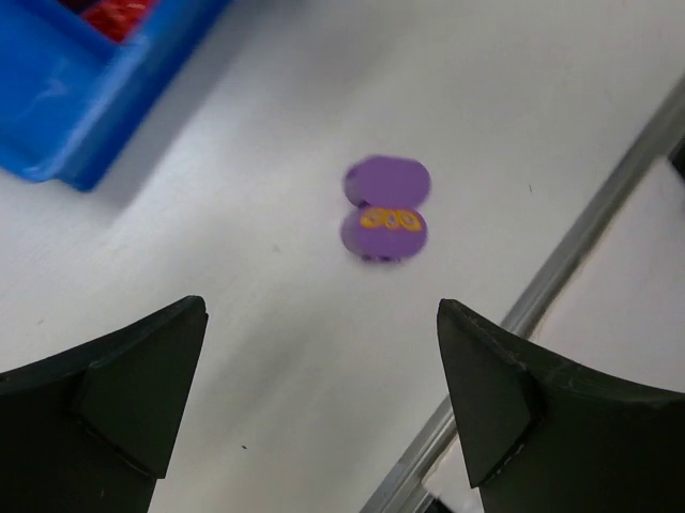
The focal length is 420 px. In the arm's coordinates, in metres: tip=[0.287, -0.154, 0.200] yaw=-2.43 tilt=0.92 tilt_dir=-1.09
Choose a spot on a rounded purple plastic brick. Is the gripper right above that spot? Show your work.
Rounded purple plastic brick: at (381, 181)
Going straight down, the gripper lands at: (261, 282)
Offset right in the image ≈ 0.086 m
Offset up in the image ≈ 0.078 m
Image right, in the arm's axes = (cos(yaw), sin(yaw)) = (cos(-2.43), sin(-2.43)) = (-0.757, -0.653)
Image up, in the arm's axes = (-sin(yaw), cos(yaw)) = (0.653, -0.757)
Move = offset right × image right + offset up × image up = 0.086 × (-0.757, -0.653) + 0.078 × (0.653, -0.757) = (-0.014, -0.115) m
Goal = tip + move = (0.287, -0.154) + (-0.014, -0.115) = (0.273, -0.269) m
Length of the move = √((-0.014)² + (-0.115)²) = 0.116 m
Lined up (within 0.02 m)? 0.116 ≥ 0.02, so no
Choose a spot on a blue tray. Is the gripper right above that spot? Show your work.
Blue tray: at (77, 90)
Going straight down, the gripper lands at: (261, 282)
Offset right in the image ≈ -0.128 m
Offset up in the image ≈ 0.135 m
Image right, in the arm's axes = (cos(yaw), sin(yaw)) = (cos(-2.43), sin(-2.43)) = (-0.757, -0.653)
Image up, in the arm's axes = (-sin(yaw), cos(yaw)) = (0.653, -0.757)
Move = offset right × image right + offset up × image up = -0.128 × (-0.757, -0.653) + 0.135 × (0.653, -0.757) = (0.185, -0.019) m
Goal = tip + move = (0.287, -0.154) + (0.185, -0.019) = (0.472, -0.173) m
Length of the move = √(0.185² + (-0.019)²) = 0.186 m
Lined up (within 0.02 m)? 0.186 ≥ 0.02, so no
